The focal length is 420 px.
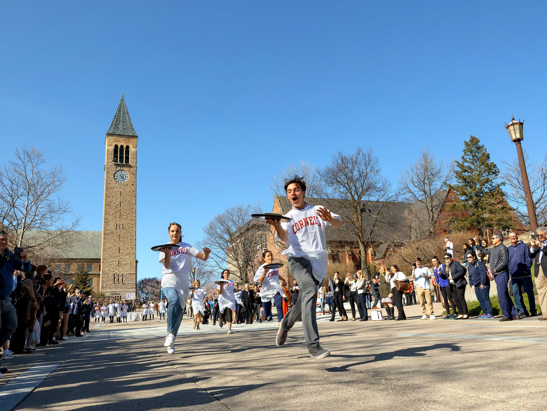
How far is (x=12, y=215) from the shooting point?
3053 cm

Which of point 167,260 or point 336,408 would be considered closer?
point 336,408

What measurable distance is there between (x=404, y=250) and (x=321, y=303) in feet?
53.4

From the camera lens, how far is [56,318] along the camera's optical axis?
40.2ft

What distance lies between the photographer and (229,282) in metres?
15.3

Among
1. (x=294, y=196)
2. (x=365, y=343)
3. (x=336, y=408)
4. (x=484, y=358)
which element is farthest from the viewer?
(x=365, y=343)

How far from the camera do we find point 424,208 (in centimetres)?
4577

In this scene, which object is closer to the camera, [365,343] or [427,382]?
[427,382]

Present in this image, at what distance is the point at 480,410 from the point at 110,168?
83.6m

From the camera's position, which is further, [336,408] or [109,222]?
[109,222]

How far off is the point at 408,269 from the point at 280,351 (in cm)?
3579

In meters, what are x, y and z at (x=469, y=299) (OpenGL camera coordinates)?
(7.24, -3.46, -15.64)

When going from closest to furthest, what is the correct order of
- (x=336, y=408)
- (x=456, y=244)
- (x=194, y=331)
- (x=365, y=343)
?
(x=336, y=408), (x=365, y=343), (x=194, y=331), (x=456, y=244)

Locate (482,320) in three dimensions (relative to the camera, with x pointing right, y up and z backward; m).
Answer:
(5.79, -3.17, -11.74)

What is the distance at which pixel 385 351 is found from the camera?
18.4 feet

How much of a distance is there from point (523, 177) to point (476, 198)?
39.3 m

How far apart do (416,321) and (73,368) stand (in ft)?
36.1

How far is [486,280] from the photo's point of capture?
38.8 ft

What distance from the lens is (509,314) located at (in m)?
10.5

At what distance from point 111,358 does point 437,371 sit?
599cm

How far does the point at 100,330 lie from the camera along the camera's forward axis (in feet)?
83.4

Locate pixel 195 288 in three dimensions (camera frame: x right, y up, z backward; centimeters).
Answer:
(-353, -379, -1922)

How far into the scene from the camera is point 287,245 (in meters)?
5.37
